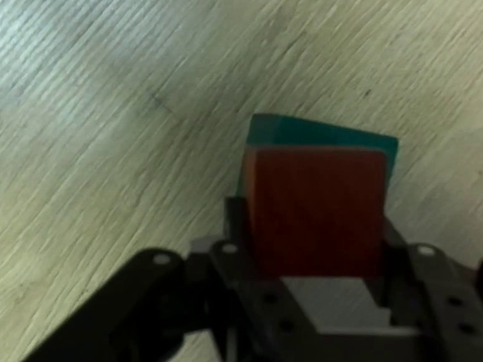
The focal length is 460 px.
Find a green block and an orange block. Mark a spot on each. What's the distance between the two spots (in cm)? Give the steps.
Green block: pixel (323, 132), depth ≈ 19.4 cm
Orange block: pixel (317, 209), depth ≈ 14.2 cm
Difference across the image ≈ 3.3 cm
Depth difference = 19.4 - 14.2 = 5.2 cm
Distance = sqrt(difference across the image^2 + depth difference^2) = sqrt(3.3^2 + 5.2^2) = 6.2 cm
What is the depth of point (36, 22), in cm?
20.3
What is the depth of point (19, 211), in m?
0.22
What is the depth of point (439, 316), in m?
0.09
